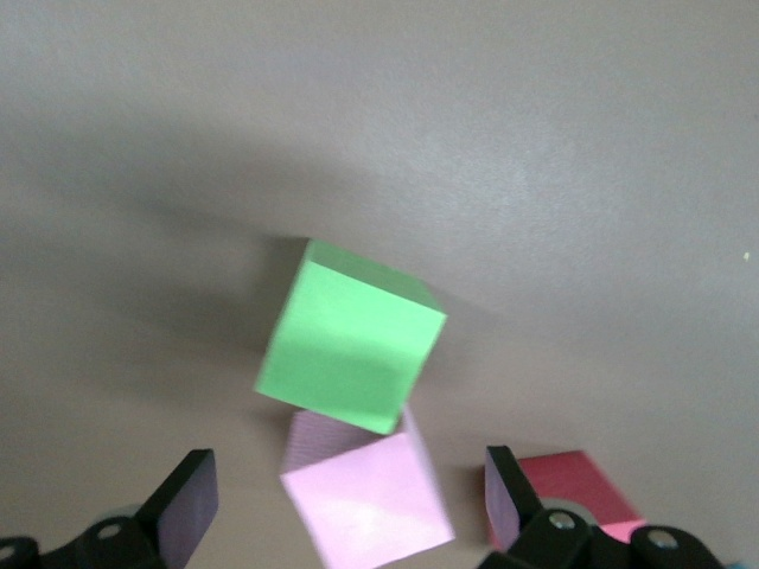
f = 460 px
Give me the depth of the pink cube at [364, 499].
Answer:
The camera is separated from the pink cube at [364, 499] by 20.8 centimeters.
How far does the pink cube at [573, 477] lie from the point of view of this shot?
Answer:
The depth of the pink cube at [573, 477] is 25.5 centimeters.
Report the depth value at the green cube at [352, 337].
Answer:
Looking through the camera, the green cube at [352, 337] is about 18.7 centimeters away.
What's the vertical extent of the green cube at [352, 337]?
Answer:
As it sits, the green cube at [352, 337] is 5.6 centimeters tall.
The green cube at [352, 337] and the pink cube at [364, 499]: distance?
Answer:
The segment joining the green cube at [352, 337] and the pink cube at [364, 499] has a length of 7.9 centimeters.
